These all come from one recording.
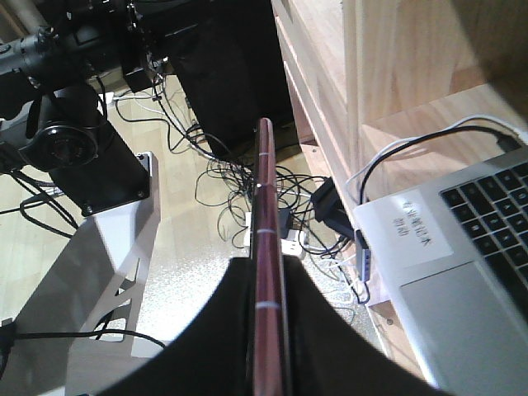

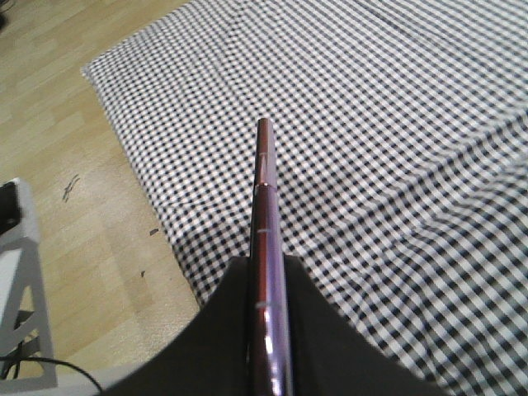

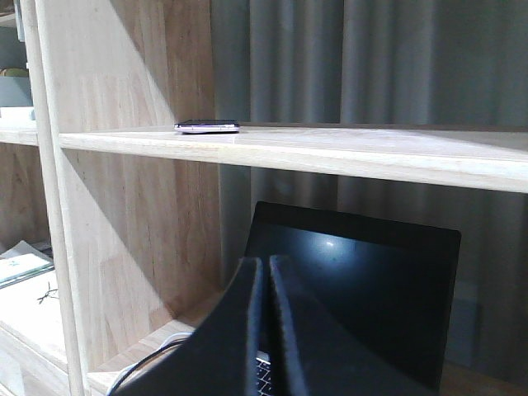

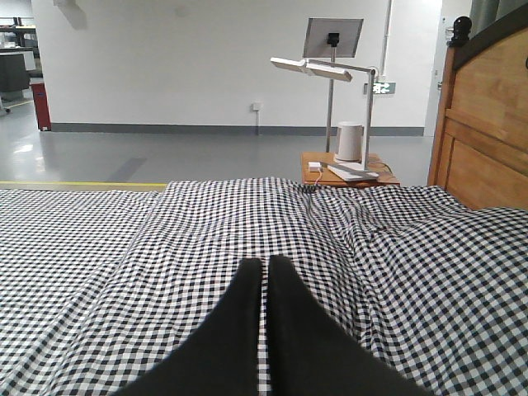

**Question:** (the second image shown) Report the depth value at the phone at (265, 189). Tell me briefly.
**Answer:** Its depth is about 161 mm.

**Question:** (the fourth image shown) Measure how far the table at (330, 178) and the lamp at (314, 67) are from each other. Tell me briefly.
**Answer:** My estimate is 457 mm.

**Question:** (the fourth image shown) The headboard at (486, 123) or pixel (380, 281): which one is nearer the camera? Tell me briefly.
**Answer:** It looks like pixel (380, 281) is nearer.

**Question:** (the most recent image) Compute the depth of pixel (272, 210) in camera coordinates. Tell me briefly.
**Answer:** About 1157 mm.

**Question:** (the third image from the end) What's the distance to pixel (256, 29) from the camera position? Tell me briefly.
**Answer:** I'd say 1059 mm.

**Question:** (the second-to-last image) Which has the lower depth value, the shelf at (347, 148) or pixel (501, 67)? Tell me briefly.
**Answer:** The shelf at (347, 148), I think.

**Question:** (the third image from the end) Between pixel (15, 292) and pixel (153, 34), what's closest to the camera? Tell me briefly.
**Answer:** Closer: pixel (15, 292)

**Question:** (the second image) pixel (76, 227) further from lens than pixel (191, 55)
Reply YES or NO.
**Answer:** YES.

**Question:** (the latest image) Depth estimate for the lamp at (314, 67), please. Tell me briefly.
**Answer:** It's 1488 mm away.

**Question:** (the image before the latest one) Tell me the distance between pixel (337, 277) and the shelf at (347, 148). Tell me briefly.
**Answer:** Roughly 310 mm.

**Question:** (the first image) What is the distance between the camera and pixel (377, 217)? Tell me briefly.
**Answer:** Roughly 427 mm.

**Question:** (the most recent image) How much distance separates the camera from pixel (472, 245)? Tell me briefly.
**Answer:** I'd estimate 796 mm.

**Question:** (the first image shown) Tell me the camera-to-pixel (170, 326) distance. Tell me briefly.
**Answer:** 1223 mm.

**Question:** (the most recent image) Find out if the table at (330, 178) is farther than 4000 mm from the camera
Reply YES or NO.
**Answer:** NO.

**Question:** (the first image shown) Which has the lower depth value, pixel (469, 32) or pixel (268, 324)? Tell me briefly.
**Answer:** Pixel (268, 324) is the nearer one.

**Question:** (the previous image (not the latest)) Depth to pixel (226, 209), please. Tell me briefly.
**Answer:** Roughly 796 mm from the viewpoint.

